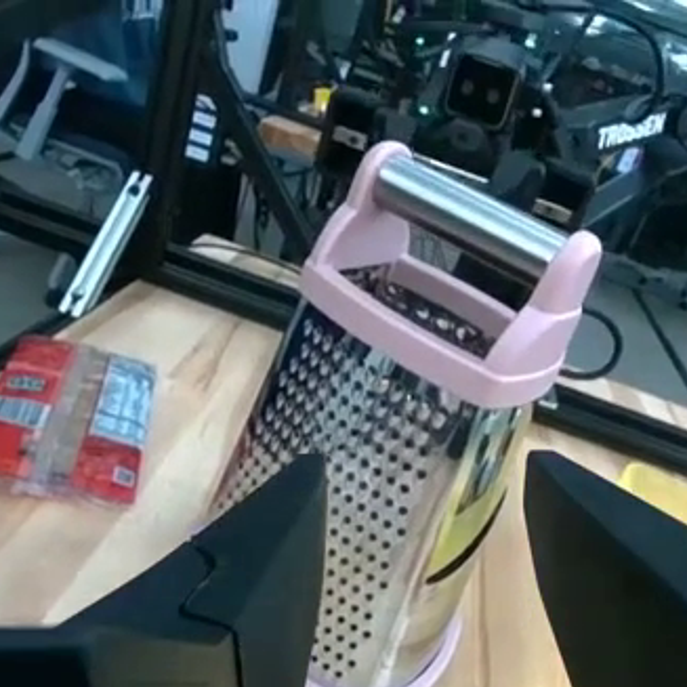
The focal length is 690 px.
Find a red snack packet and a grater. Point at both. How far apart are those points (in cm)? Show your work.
Red snack packet: at (55, 442), depth: about 43.2 cm
Grater: at (414, 368), depth: about 27.1 cm
Offset across the image: about 22.2 cm
Depth offset = 43.2 - 27.1 = 16.1 cm
Distance = sqrt(offset across the image^2 + depth offset^2) = sqrt(22.2^2 + 16.1^2) = 27.4 cm
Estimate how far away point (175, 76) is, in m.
0.607
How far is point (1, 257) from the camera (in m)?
2.478
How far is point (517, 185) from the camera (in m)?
0.427
